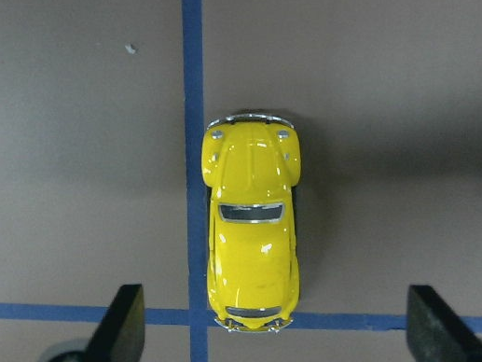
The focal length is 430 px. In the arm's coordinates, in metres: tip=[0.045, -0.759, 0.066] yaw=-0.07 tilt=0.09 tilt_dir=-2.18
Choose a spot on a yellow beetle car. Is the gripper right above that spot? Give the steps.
Yellow beetle car: at (250, 149)
Where the gripper would land: (270, 255)
Error right in the picture: about -0.009 m
Error up in the picture: about 0.046 m
Picture right, in the arm's axes = (cos(yaw), sin(yaw)) = (cos(-0.07), sin(-0.07)) = (0.998, -0.070)
Picture up, in the arm's axes = (-sin(yaw), cos(yaw)) = (0.070, 0.998)
Move = error right * picture right + error up * picture up = -0.009 * (0.998, -0.070) + 0.046 * (0.070, 0.998) = (-0.006, 0.047) m
New position = tip + move = (0.045, -0.759) + (-0.006, 0.047) = (0.039, -0.712) m
Distance to move = sqrt((-0.006)^2 + 0.047^2) = 0.047 m
Lined up (within 0.02 m)? 0.047 >= 0.02, so no
